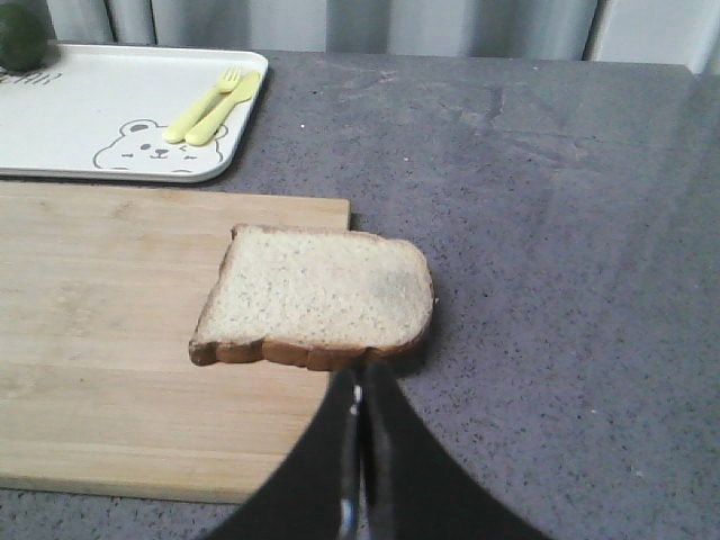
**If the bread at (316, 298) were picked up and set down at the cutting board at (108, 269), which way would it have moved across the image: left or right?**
Left

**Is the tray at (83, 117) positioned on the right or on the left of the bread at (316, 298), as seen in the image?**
Left

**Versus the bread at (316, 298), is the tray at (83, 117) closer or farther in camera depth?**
Farther

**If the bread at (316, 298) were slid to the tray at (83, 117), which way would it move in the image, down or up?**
Up

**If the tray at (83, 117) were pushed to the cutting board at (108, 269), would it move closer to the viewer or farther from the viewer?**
Closer

